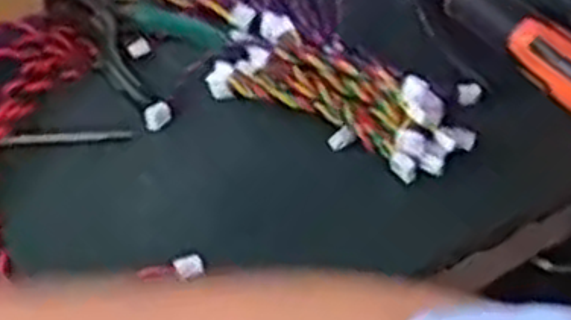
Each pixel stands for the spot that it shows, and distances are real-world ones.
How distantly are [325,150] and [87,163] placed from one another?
0.477 feet

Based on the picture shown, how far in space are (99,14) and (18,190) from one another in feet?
0.501

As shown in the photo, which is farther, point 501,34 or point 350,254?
point 501,34

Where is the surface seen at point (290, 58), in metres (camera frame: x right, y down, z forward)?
(0.004, -0.068, 0.724)

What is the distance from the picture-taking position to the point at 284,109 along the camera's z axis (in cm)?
68.8

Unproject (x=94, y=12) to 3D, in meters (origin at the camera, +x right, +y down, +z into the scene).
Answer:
(-0.131, -0.101, 0.746)

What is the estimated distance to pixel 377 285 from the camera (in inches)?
15.62

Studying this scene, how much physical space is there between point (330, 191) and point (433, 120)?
8.0 cm

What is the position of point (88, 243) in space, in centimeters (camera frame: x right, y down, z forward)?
(-11.7, 4.9, 65.7)

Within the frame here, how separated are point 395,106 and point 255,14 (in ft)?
0.476

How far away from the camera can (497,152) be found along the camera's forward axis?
70.8 cm

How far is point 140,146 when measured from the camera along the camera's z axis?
0.672m

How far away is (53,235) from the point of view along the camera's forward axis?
2.144 ft

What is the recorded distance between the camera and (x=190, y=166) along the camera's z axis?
665 mm

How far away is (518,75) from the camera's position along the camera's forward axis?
2.364 feet

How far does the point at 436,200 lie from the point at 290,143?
97mm

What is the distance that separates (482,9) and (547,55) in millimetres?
73

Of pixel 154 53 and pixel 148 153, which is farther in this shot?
pixel 154 53

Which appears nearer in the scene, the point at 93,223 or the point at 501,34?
the point at 93,223

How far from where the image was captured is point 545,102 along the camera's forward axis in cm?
71.7

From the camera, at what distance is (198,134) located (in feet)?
2.214
